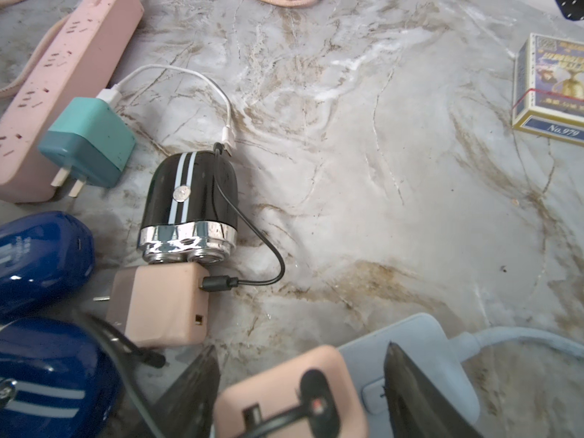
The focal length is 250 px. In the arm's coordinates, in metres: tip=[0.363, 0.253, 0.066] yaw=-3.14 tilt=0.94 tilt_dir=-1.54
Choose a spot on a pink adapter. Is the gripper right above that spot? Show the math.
Pink adapter: pixel (290, 394)
Going straight down, the gripper lands at: (303, 357)
Offset right in the image ≈ -0.004 m
Offset up in the image ≈ -0.009 m
Image right, in the arm's axes = (cos(yaw), sin(yaw)) = (cos(-3.14), sin(-3.14)) = (-1.000, -0.002)
Image up, in the arm's axes = (-sin(yaw), cos(yaw)) = (0.002, -1.000)
Move = offset right * image right + offset up * image up = -0.004 * (-1.000, -0.002) + (-0.009) * (0.002, -1.000) = (0.004, 0.009) m
Target = tip + move = (0.363, 0.253) + (0.004, 0.009) = (0.367, 0.262) m
Distance to move = sqrt(0.004^2 + 0.009^2) = 0.010 m
Lined up (within 0.02 m)? 0.010 < 0.02, so yes
